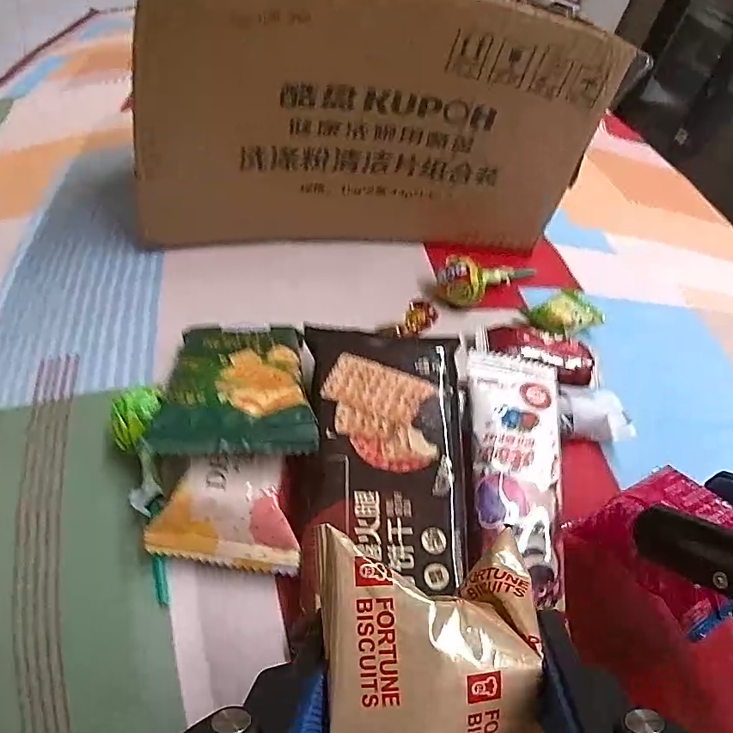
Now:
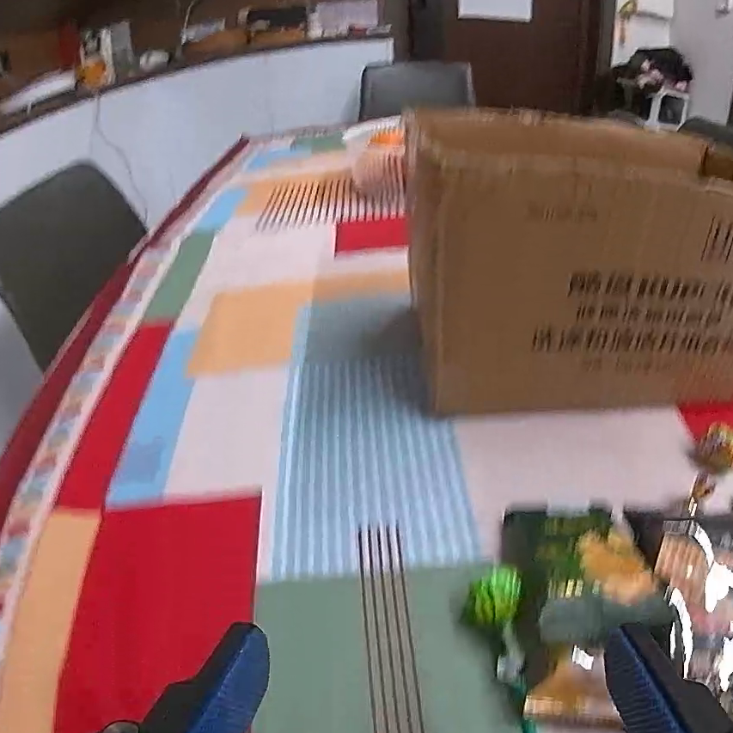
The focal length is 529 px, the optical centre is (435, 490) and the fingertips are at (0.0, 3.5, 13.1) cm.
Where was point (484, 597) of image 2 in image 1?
[118, 416]
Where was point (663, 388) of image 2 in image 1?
[407, 224]
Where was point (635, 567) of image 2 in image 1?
[284, 380]
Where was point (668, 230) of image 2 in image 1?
[399, 38]
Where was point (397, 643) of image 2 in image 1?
[49, 473]
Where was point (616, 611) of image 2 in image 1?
[238, 421]
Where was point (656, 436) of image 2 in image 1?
[388, 270]
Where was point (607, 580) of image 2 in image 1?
[242, 389]
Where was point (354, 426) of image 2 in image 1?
[71, 265]
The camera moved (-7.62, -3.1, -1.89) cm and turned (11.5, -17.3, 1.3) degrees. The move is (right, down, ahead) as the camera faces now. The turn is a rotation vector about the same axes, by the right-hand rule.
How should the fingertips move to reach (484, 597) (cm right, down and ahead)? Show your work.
In image 1: (118, 416)
Lens distortion: too large to triangulate
Depth by eye ≈ 20.6 cm
Right of the camera = (x - centre x) * depth / focal length = (484 - 435) * 20.6 / 529 = 1.9 cm
Down from the camera = (y - centre y) * depth / focal length = (597 - 490) * 20.6 / 529 = 4.2 cm
From the fingertips = (right, down, depth) - fingertips = (1.9, 4.2, 20.6) - (0.0, 3.5, 13.1) = (1.9, 0.7, 7.5) cm
Between the fingers? no
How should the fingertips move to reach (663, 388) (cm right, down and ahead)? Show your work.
In image 1: (407, 224)
Lens distortion: too large to triangulate
Depth by eye ≈ 29.8 cm
Right of the camera ≈ 13.9 cm
Down from the camera ≈ -6.2 cm
From the fingertips = (right, down, depth) - fingertips = (13.9, -6.2, 29.8) - (0.0, 3.5, 13.1) = (13.9, -9.7, 16.7) cm
Between the fingers? no
